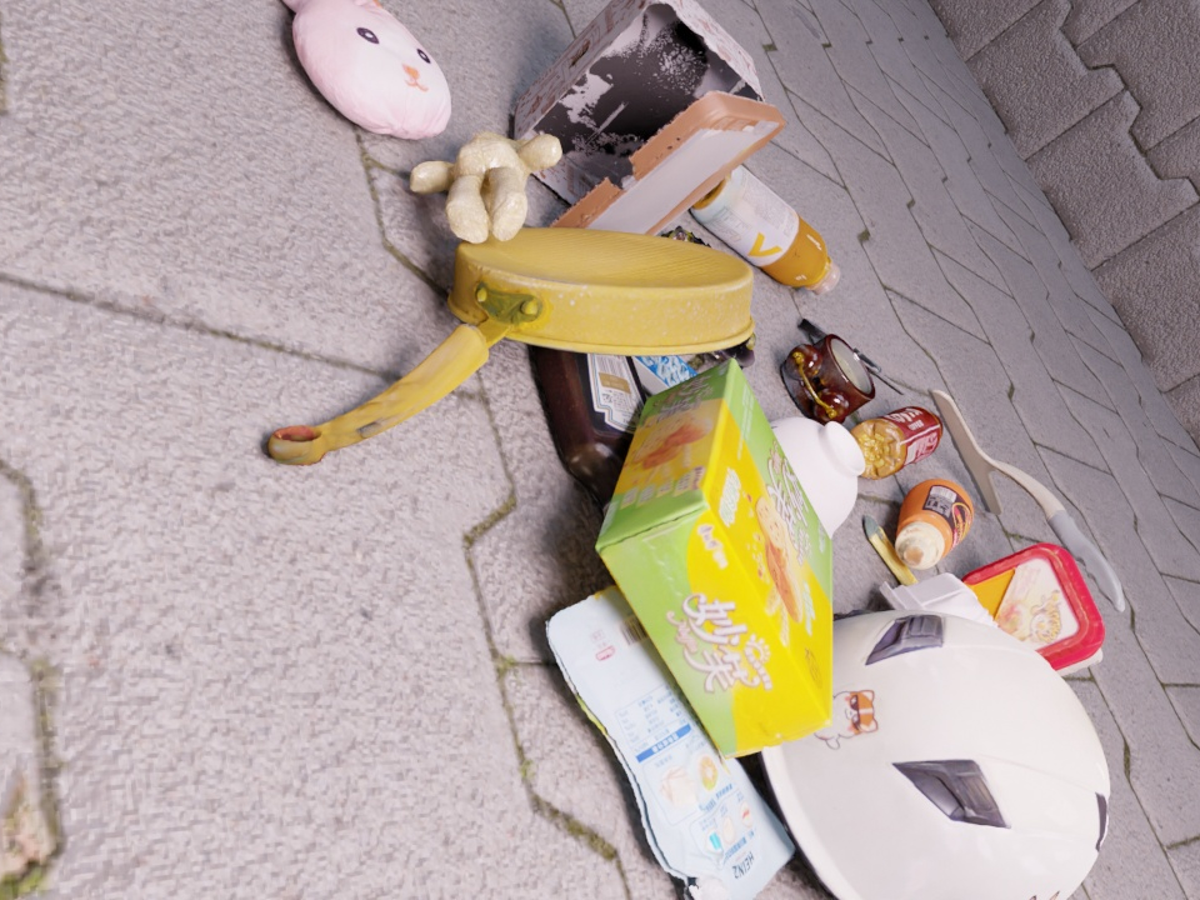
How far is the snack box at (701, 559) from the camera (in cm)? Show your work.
Edge pixels: (648, 399), (822, 729)
True size ~ 22.7 cm
Size in pixels = sqrt((822 - 648)**2 + (729 - 399)**2) = 373 px
Focal length ~ 1150 px
Depth = focal length * true size / size in pixels = 1150 * 22.7 / 373 = 70.0 cm
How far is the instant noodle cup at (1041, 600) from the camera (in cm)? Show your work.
Edge pixels: (1012, 553), (1066, 675)
True size ~ 12.7 cm
Size in pixels = sqrt((1066 - 1012)**2 + (675 - 553)**2) = 133 px
Depth = focal length * true size / size in pixels = 1150 * 12.7 / 133 = 109.8 cm
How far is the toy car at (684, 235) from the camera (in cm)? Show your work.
Edge pixels: (680, 225), (707, 365)
True size ~ 12.4 cm
Size in pixels = sqrt((707 - 680)**2 + (365 - 225)**2) = 143 px
Depth = focal length * true size / size in pixels = 1150 * 12.4 / 143 = 99.7 cm
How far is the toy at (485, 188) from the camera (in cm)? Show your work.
Edge pixels: (415, 166), (555, 165)
True size ~ 9.4 cm
Size in pixels = sqrt((555 - 415)**2 + (166 - 165)**2) = 140 px
Depth = focal length * true size / size in pixels = 1150 * 9.4 / 140 = 77.2 cm
